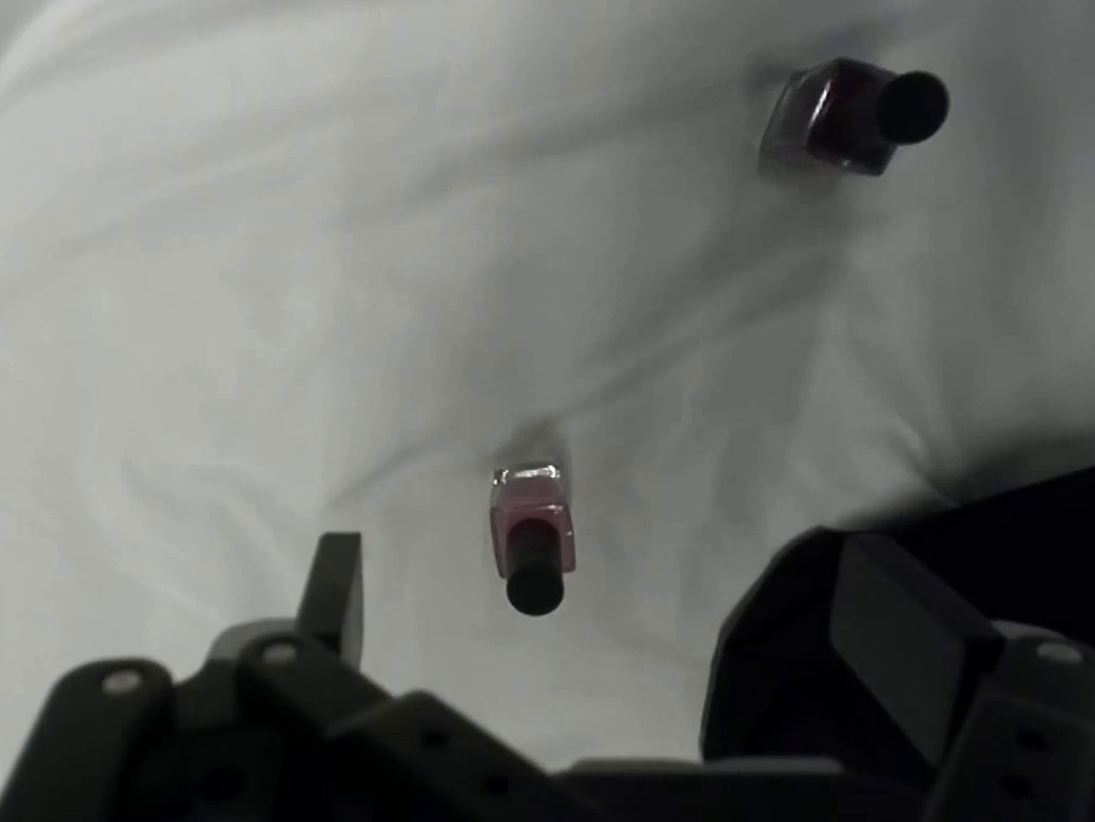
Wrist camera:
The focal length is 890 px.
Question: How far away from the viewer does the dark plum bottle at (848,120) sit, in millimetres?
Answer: 248

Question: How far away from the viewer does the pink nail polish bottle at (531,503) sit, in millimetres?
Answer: 296

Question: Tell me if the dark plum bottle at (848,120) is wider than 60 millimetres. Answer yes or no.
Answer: no

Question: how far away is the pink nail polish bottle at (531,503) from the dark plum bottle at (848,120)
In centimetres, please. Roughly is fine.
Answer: 15

